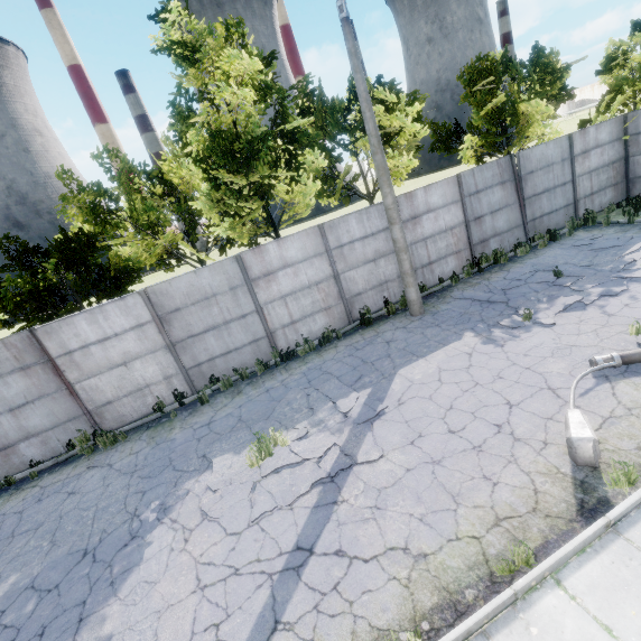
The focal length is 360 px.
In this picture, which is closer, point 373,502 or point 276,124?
point 373,502

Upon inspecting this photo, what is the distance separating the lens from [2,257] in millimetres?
60124

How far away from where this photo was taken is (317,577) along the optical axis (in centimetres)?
493

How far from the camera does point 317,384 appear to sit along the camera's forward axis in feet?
32.2

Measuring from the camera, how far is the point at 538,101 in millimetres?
16378

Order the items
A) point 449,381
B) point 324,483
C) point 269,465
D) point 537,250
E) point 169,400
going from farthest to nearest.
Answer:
point 537,250 > point 169,400 > point 449,381 > point 269,465 > point 324,483

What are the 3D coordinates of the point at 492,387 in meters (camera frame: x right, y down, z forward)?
(3.58, 1.38, 7.36)

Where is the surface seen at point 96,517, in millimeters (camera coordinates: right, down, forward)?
(-4678, 4122, 7684)

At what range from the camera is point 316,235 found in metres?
11.9

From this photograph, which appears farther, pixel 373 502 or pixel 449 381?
pixel 449 381

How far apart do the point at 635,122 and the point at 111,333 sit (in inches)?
868

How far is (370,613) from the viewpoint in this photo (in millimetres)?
4324

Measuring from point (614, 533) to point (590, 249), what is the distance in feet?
36.4

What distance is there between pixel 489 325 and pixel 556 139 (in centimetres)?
1015

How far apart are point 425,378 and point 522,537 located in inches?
164

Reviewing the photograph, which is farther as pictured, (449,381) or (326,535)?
(449,381)

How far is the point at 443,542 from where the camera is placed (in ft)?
15.7

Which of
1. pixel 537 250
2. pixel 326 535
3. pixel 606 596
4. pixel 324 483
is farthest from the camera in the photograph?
pixel 537 250

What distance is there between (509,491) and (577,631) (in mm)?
1726

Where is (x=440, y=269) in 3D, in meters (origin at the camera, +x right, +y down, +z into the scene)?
(4.73, -2.00, 13.91)

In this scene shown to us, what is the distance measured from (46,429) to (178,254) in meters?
9.08

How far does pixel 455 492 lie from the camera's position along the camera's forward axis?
5.42 metres

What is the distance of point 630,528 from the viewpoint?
421 centimetres
